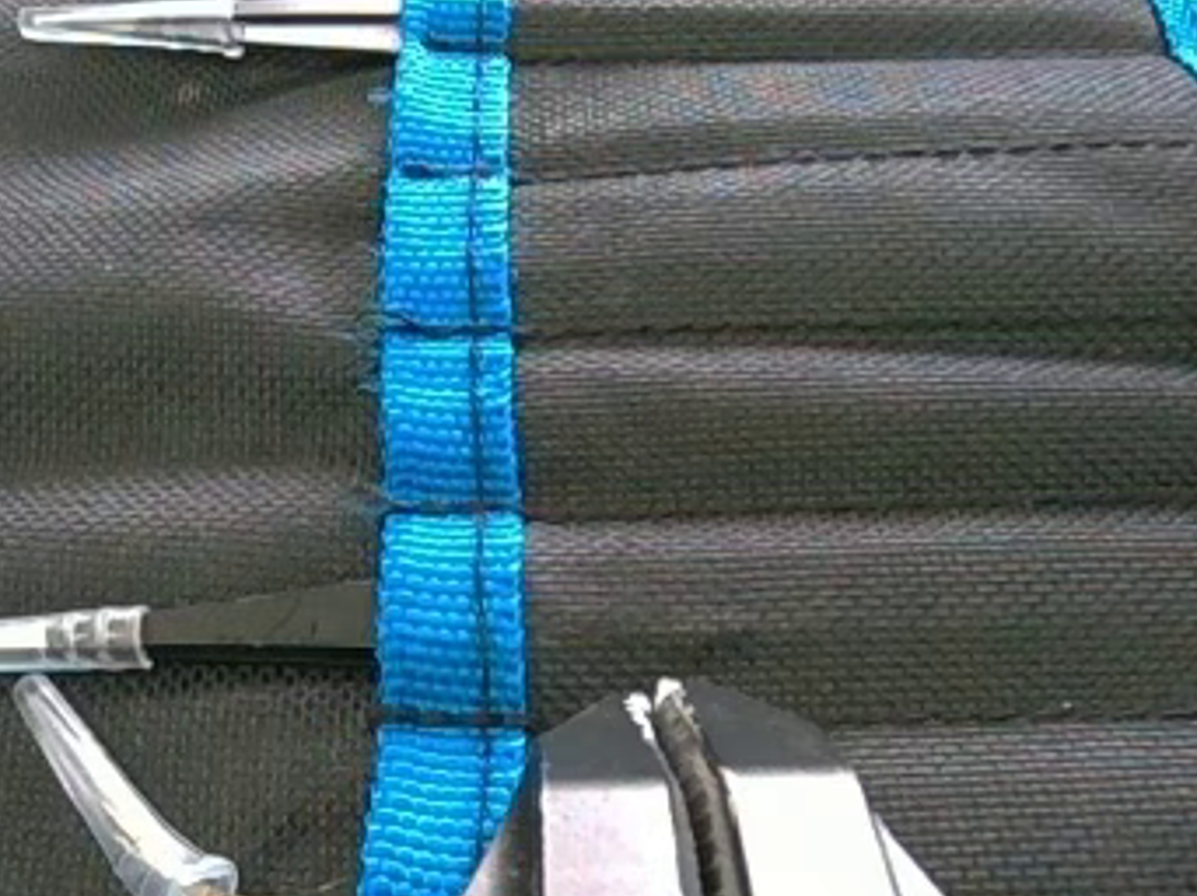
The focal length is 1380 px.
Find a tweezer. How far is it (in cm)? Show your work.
Position in the image: (341, 19)
Endpoints: (19, 27), (397, 19)
Apparent size = √((397 − 19)² + (27 − 19)²) = 378 px
True size ≈ 4.1 cm
Distance = focal length × true size ÷ apparent size = 1380 × 4.1 ÷ 378 = 15.0 cm
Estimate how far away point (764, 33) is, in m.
0.139
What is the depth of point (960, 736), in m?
0.102
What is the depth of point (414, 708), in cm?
10.4
